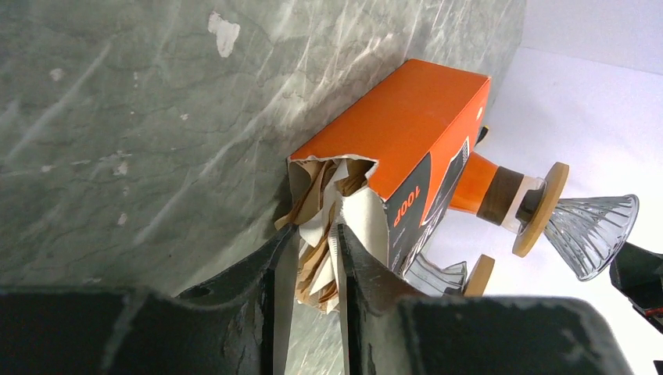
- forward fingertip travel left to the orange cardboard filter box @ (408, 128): 1.9 in.
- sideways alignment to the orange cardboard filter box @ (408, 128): 1.7 in right.
